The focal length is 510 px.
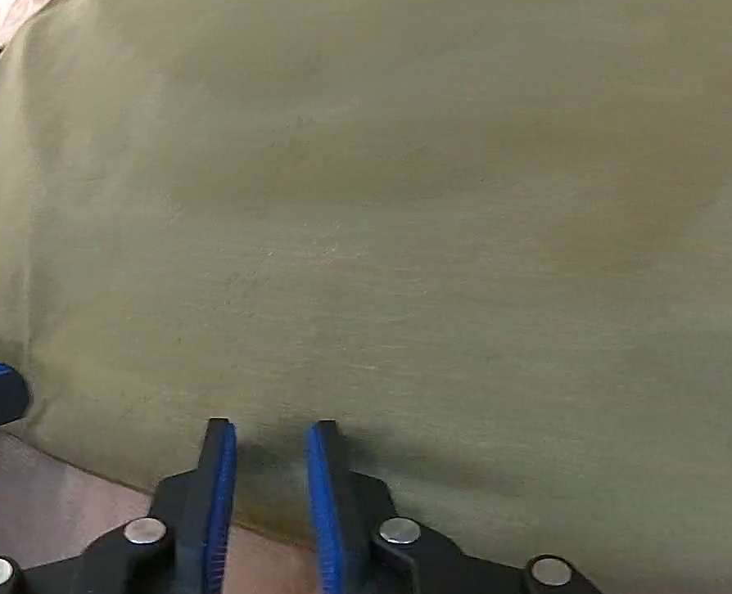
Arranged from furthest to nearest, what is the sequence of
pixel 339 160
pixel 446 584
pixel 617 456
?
pixel 339 160 > pixel 617 456 > pixel 446 584

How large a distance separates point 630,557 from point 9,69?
344 mm

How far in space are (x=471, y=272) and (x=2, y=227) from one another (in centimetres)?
19.0

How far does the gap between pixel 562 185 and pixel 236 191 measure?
3.70 inches

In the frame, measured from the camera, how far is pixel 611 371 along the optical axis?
0.107 metres

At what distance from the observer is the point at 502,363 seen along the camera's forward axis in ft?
0.375

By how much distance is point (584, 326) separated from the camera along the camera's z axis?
0.368ft

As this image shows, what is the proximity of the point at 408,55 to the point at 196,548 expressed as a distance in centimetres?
14.7

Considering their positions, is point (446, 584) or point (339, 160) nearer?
point (446, 584)

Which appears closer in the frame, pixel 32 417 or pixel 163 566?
pixel 163 566

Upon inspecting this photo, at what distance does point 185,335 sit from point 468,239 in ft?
0.267

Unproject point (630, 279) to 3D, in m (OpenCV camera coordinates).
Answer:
(0.064, -0.004, 0.113)

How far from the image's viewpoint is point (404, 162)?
0.139 m

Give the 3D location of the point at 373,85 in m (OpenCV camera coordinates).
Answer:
(0.004, -0.065, 0.151)

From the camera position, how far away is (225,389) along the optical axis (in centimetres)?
13.0

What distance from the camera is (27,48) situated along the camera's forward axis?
0.222 metres

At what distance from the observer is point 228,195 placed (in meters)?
0.152

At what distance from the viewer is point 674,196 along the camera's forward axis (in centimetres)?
11.5

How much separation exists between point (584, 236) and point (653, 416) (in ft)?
0.150

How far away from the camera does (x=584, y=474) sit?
0.101 meters

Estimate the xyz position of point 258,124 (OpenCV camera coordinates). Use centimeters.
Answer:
(-3.3, -5.6, 15.8)

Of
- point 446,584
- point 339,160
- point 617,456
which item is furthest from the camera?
point 339,160

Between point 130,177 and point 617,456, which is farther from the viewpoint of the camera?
point 130,177
